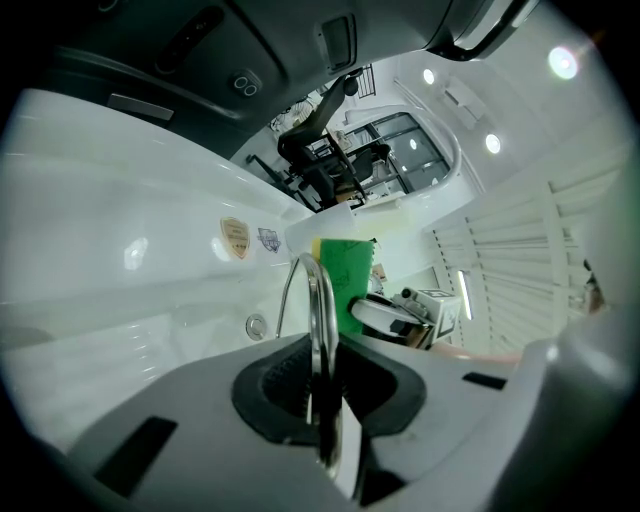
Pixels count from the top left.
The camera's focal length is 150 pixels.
Estimate the distance from the camera to pixel (350,266).
[A] 13.4 inches
[B] 6.8 inches
B
Estimate the distance from the camera to pixel (259,193).
[A] 13.8 inches
[B] 7.1 inches
B
Estimate the distance from the camera to pixel (250,123).
[A] 9.4 inches
[B] 19.4 inches
A
Estimate the distance from the camera to pixel (387,348).
[A] 2.8 inches
[B] 4.7 inches
A
Estimate the distance from the camera to pixel (414,328).
[A] 7.0 inches
[B] 10.1 inches
[C] 14.6 inches
[D] 4.9 inches
A
